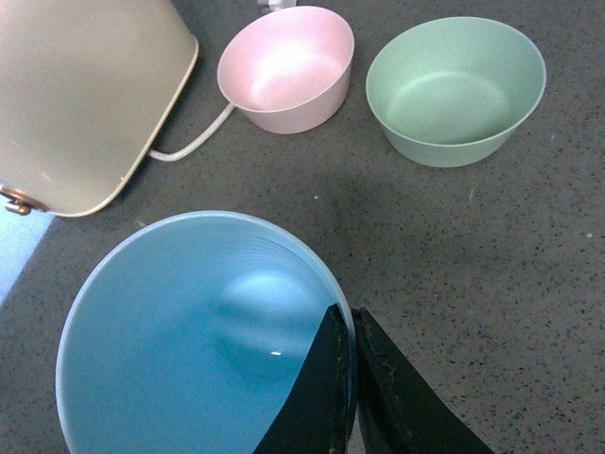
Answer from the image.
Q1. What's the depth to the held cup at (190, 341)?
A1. 148 mm

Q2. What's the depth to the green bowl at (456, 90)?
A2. 294 mm

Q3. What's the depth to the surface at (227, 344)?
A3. 156 mm

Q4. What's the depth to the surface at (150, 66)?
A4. 311 mm

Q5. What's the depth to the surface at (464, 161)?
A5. 258 mm

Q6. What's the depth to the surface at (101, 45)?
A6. 270 mm

